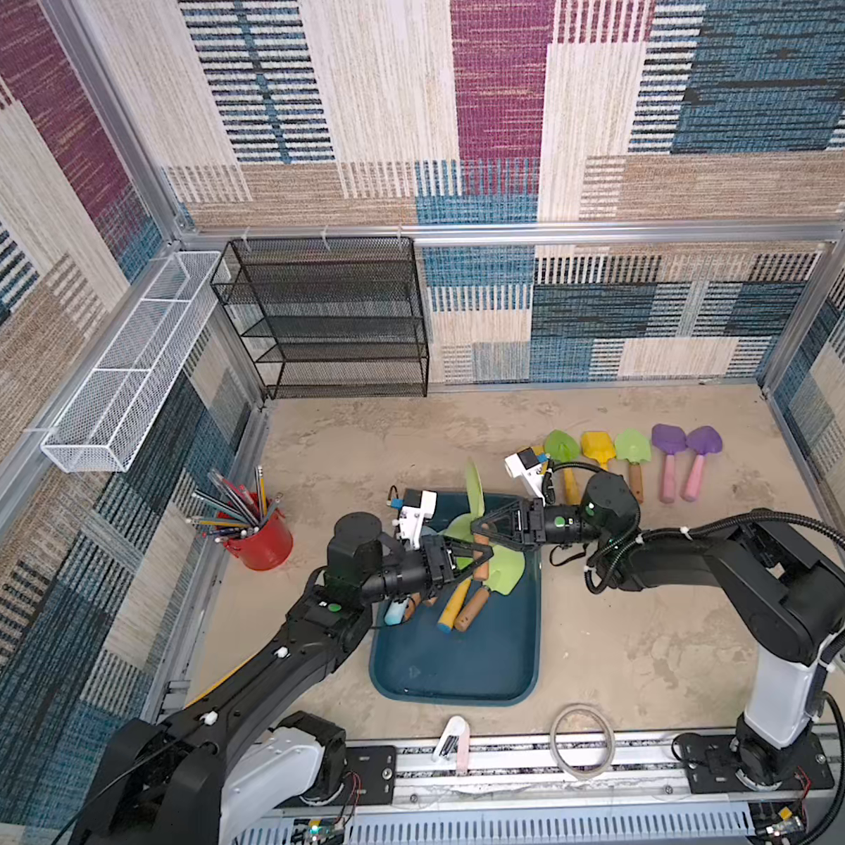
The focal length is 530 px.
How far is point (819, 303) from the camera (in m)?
1.072
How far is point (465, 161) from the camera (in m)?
0.872
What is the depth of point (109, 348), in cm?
74.9
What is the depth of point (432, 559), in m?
0.689
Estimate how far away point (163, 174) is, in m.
0.878
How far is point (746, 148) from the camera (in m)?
0.869
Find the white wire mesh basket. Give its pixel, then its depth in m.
(105, 423), 0.718 m
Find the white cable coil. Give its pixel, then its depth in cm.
(579, 777), 74.3 cm
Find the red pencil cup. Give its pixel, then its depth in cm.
(276, 535), 98.1 cm
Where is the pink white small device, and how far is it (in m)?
(453, 750), 0.757 m
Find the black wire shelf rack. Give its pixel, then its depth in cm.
(312, 315), 111.0 cm
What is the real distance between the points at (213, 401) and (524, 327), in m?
0.665
